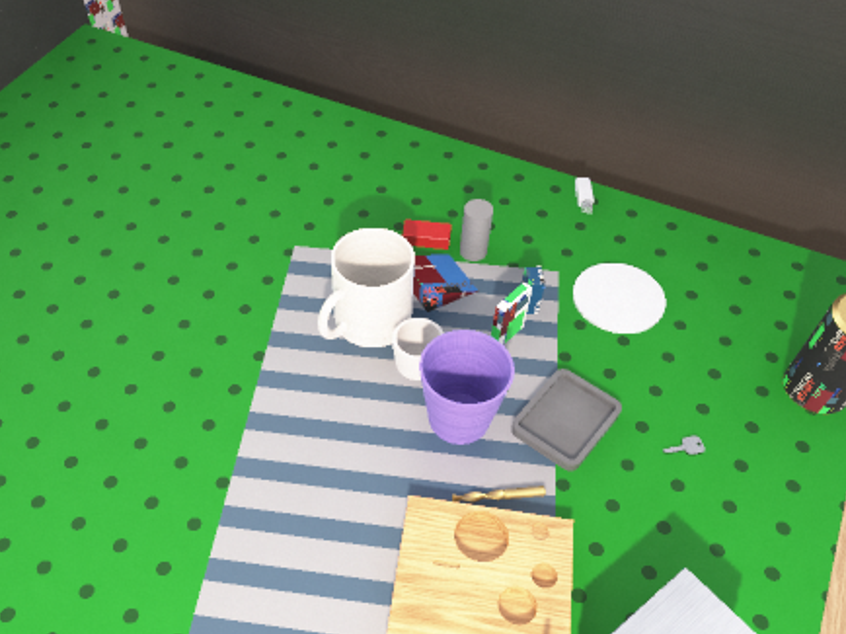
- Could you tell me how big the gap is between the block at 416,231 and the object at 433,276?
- 0.7 centimeters
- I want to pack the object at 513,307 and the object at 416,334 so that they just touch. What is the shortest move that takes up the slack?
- 5.6 centimeters
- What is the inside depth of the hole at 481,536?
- 1.8 centimeters
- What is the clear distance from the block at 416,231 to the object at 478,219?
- 1.3 centimeters
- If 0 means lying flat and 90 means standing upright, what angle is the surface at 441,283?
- 25°
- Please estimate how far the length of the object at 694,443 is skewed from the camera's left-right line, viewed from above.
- 14°
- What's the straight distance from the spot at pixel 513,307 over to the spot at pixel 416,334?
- 10.7 centimeters
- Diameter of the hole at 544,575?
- 2.3 centimeters
